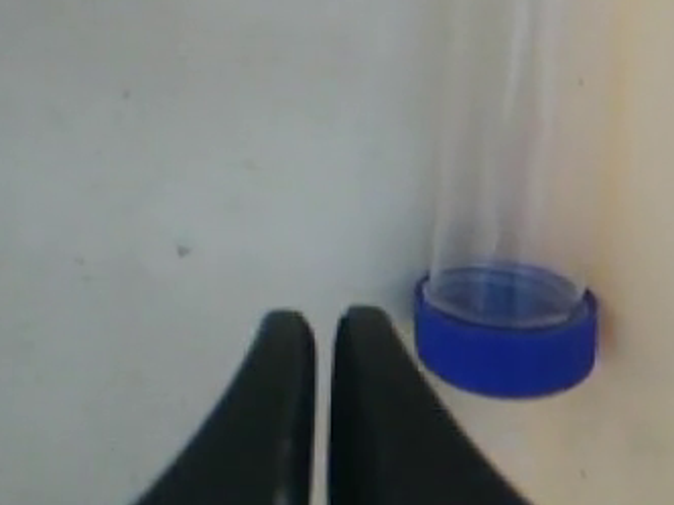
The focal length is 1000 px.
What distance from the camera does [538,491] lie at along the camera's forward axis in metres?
0.225

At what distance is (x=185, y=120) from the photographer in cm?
18.6

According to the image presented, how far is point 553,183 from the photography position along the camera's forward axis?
7.91 inches

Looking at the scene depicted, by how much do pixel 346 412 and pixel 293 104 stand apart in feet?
0.323

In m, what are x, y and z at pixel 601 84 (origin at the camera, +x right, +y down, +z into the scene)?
(0.051, -0.032, 0.190)

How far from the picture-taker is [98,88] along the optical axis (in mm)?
180

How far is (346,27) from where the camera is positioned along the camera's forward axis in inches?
7.29

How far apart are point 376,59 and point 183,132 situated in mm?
39

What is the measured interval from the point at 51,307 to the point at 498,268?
0.088 m

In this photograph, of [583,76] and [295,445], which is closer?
[295,445]

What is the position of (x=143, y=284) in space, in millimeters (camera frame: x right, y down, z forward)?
(-37, 6, 196)

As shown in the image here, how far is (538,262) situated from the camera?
0.679 ft

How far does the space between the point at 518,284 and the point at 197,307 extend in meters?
0.064

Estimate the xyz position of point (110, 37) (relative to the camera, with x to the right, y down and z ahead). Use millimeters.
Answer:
(-41, -39, 177)

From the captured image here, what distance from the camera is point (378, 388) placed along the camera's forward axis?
0.098 metres

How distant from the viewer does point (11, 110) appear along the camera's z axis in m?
0.178

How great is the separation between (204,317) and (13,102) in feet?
0.183

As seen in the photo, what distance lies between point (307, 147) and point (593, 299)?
0.063 m

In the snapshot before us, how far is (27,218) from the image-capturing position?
186 mm

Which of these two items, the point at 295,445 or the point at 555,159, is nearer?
the point at 295,445
